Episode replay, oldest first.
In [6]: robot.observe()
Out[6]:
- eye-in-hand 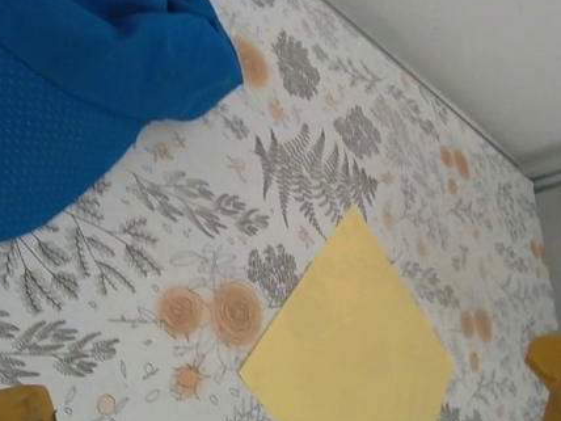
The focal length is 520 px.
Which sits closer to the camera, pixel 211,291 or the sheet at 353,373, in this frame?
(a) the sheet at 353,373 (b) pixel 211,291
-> (b) pixel 211,291
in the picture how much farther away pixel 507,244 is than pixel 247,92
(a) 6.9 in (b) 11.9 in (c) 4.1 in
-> (b) 11.9 in
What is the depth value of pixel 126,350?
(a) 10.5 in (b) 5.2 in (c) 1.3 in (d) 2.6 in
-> (a) 10.5 in
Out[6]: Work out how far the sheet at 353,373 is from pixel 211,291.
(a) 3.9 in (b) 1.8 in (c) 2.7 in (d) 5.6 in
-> (d) 5.6 in
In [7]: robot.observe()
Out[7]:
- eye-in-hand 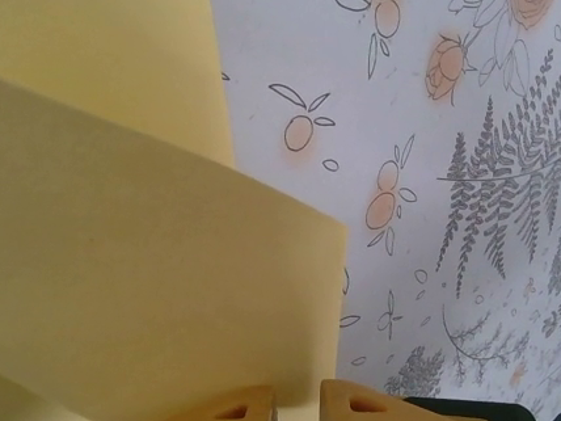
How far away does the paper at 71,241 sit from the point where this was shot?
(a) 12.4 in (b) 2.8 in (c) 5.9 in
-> (b) 2.8 in
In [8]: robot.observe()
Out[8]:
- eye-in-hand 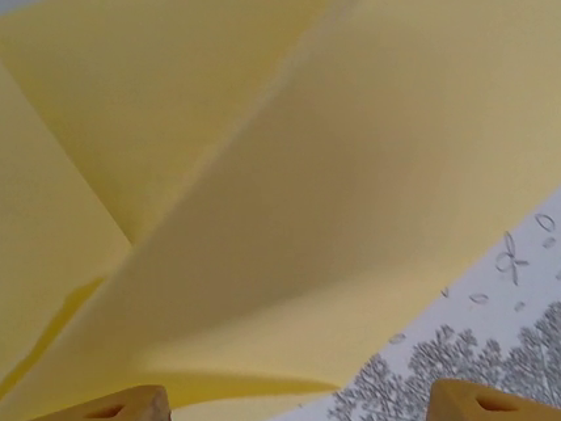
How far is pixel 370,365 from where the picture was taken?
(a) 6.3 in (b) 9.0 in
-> (a) 6.3 in
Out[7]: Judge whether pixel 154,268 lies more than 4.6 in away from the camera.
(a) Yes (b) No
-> (b) No
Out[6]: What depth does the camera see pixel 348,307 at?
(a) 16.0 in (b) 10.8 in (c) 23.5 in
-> (a) 16.0 in
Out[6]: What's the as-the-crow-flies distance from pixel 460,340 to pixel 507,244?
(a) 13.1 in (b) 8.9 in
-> (b) 8.9 in
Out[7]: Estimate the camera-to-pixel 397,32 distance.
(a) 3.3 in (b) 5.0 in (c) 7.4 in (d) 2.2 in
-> (b) 5.0 in
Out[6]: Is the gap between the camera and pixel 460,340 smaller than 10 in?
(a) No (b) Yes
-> (a) No
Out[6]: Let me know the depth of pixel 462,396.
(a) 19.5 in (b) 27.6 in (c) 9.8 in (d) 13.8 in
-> (a) 19.5 in
